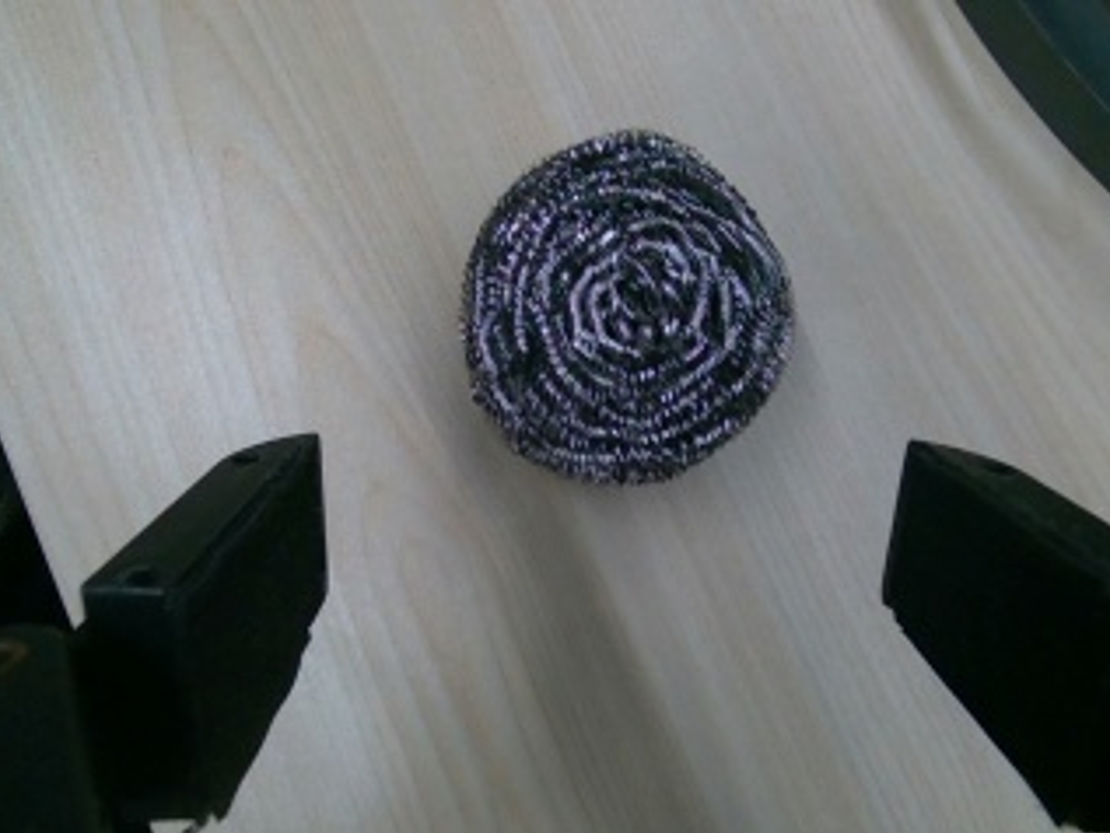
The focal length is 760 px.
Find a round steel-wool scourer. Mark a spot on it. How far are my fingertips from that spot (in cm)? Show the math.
Where the fingertips would meet: at (591, 463), depth ≈ 11.2 cm
Round steel-wool scourer: at (628, 316), depth ≈ 12.6 cm
Forward = object depth - fingertip depth = 12.6 - 11.2 = 1.4 cm
Right of the fingertips ≈ 0.7 cm
Down from the fingertips ≈ -2.4 cm
Distance = √(forward² + right² + down²) = √(1.4² + 0.7² + (-2.4)²) = 2.9 cm
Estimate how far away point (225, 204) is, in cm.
16.6
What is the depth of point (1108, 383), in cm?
16.5
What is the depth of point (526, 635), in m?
0.159
